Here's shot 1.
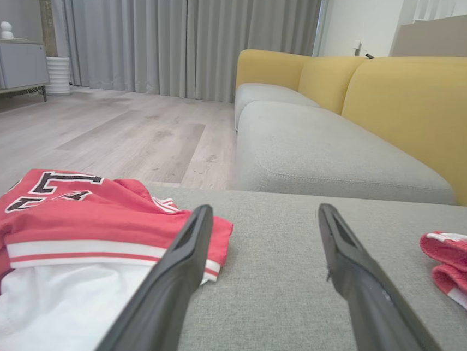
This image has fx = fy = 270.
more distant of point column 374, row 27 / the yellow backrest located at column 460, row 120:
point column 374, row 27
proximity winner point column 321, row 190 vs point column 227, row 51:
point column 321, row 190
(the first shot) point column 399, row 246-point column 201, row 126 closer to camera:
point column 399, row 246
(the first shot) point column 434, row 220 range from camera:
0.363 meters
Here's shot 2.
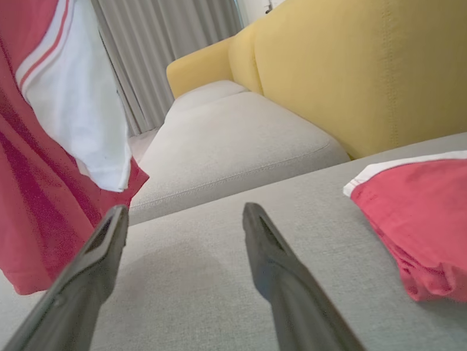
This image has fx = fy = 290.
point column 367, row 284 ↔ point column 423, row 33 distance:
0.466 meters
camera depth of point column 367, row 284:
0.241 meters
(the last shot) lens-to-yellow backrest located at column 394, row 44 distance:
0.544 meters
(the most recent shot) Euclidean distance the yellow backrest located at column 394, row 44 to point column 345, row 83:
0.141 meters
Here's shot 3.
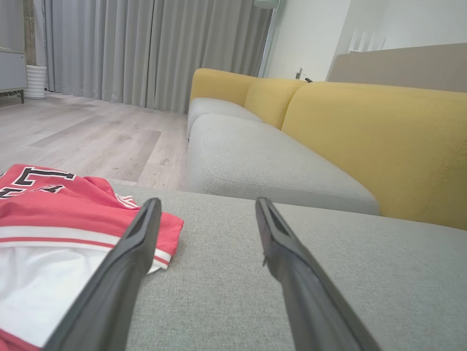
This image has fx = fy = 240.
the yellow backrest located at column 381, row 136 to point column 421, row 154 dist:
0.163 meters
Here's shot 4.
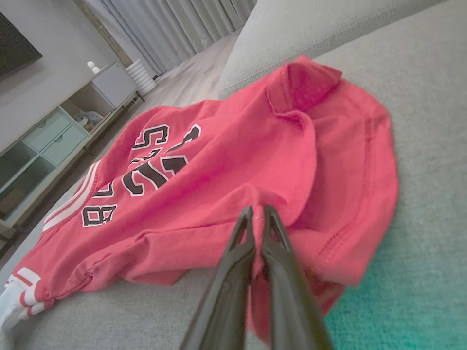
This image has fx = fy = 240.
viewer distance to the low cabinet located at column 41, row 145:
1.957 meters
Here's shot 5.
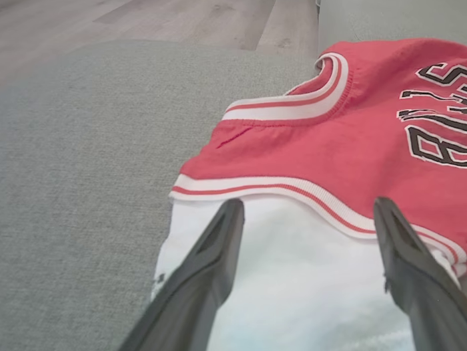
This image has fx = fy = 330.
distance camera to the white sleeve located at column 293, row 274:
0.146 meters
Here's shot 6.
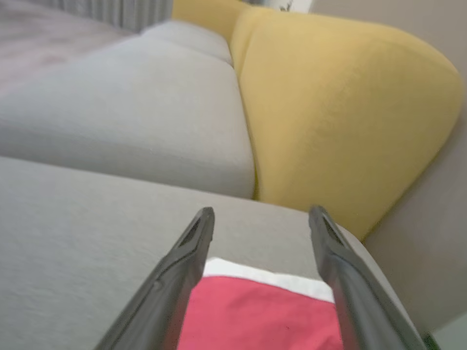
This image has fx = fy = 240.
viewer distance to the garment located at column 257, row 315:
0.184 meters
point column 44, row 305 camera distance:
0.191 meters
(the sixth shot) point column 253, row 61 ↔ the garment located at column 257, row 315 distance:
1.019 meters
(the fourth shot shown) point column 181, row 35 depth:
3.529 meters
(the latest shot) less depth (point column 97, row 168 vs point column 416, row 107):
point column 416, row 107
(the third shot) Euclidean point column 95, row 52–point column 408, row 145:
3.707 meters
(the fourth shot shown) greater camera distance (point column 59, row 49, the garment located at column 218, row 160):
point column 59, row 49
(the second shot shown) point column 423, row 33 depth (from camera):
0.524 meters
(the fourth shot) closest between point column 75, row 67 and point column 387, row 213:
point column 387, row 213
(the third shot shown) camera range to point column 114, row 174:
1.237 meters
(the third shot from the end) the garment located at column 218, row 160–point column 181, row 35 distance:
3.917 meters
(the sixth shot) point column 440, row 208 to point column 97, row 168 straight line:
0.743 meters
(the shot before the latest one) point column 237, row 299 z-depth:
0.142 meters
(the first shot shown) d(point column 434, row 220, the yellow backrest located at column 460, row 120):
0.560 meters
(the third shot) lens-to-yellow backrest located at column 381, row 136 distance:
0.874 meters
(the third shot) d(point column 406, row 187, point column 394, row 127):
0.208 meters
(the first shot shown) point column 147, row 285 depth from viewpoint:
0.067 meters
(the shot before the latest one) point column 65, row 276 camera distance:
0.162 meters
